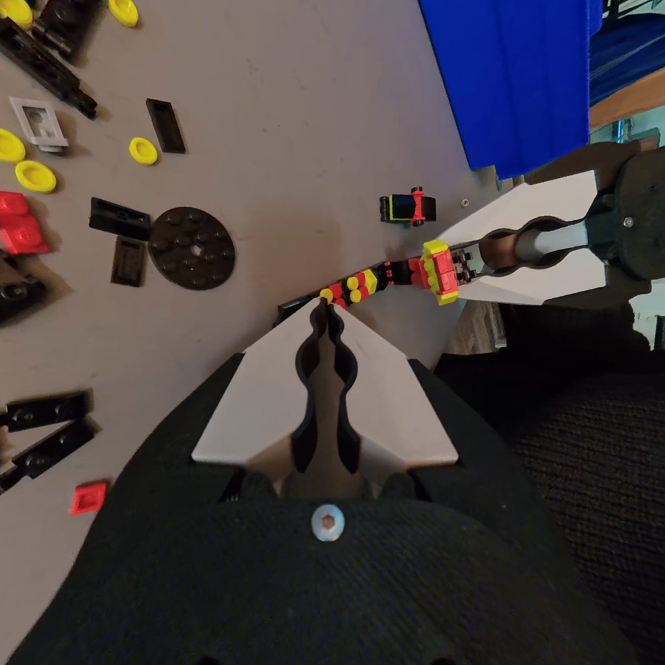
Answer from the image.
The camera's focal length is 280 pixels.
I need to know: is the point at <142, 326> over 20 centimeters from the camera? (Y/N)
N
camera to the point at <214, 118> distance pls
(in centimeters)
11.6 centimeters
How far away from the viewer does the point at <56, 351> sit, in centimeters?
8.6 centimeters
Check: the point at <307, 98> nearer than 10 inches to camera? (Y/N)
Y
